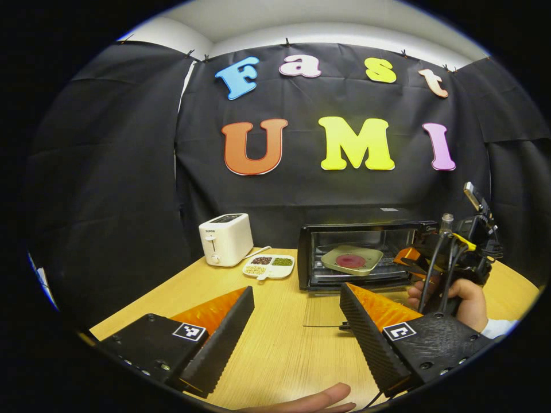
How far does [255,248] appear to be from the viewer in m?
0.742

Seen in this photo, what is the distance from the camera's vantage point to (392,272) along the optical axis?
34.9 cm

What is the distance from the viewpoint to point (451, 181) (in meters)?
0.553

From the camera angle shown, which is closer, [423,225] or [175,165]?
[423,225]

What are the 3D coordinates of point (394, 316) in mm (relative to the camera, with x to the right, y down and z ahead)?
(67, 74, 72)

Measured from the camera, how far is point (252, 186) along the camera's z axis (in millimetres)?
774

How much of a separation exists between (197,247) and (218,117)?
743 millimetres

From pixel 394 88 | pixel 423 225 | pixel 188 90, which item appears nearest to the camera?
pixel 423 225

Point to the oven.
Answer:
[361,255]

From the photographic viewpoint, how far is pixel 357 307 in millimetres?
94

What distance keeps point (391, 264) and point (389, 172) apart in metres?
0.453

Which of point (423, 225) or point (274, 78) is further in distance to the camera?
point (274, 78)

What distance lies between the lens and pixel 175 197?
0.821 meters

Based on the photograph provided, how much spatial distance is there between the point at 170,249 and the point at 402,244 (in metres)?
0.947

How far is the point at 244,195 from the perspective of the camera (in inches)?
30.86

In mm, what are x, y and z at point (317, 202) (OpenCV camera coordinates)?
(165, -20, 718)

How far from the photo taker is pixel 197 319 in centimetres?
8.4

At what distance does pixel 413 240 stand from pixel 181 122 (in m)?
1.098
